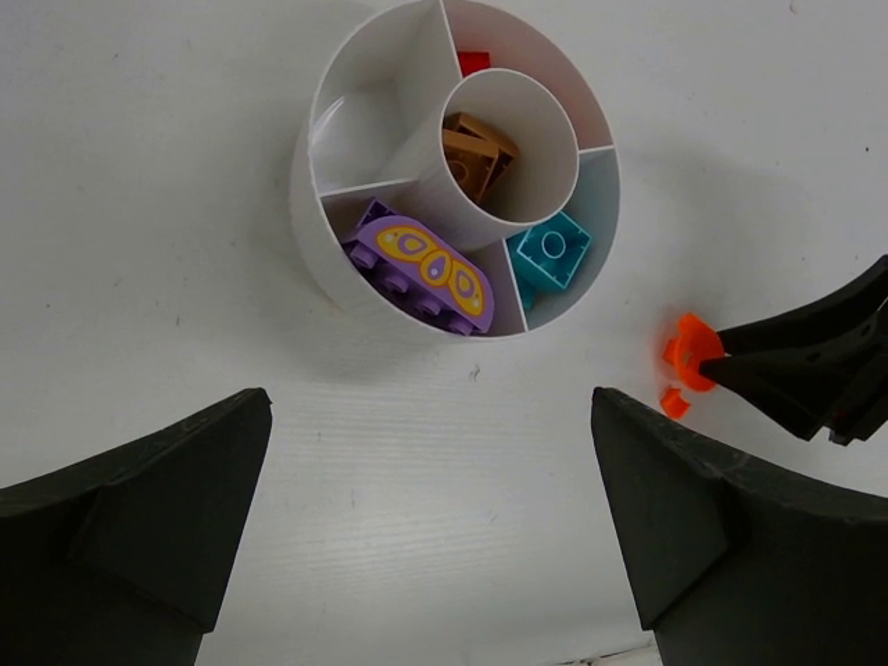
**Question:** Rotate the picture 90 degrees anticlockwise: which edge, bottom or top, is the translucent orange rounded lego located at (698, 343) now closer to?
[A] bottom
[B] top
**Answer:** B

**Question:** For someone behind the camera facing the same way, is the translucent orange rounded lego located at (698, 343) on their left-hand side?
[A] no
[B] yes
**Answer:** A

